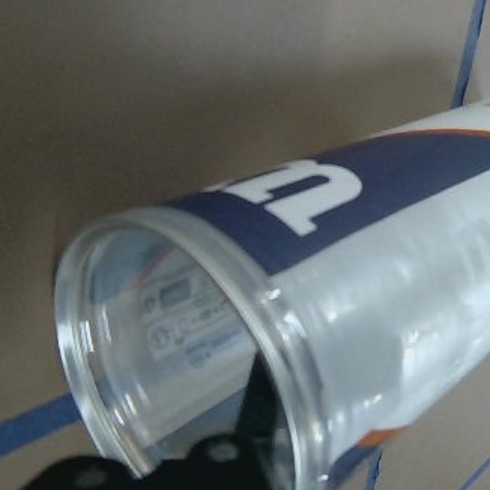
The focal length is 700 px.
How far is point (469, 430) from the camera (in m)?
0.473
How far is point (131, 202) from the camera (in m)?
0.170
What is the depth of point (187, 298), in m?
0.176
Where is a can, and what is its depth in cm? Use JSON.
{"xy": [296, 307], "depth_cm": 12.9}
